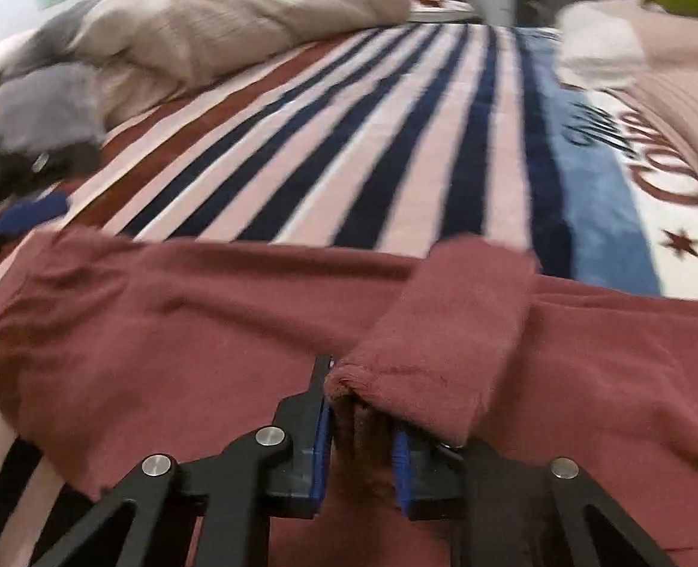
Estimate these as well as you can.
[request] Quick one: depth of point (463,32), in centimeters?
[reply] It's about 73.0 centimeters away.
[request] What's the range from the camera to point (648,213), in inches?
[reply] About 8.6 inches from the camera.
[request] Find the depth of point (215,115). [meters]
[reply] Somewhere near 0.479 meters.
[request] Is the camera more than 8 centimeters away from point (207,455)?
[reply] Yes.
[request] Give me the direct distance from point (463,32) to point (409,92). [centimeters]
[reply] Best guess: 51.3 centimeters.
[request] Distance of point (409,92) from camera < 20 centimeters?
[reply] No.
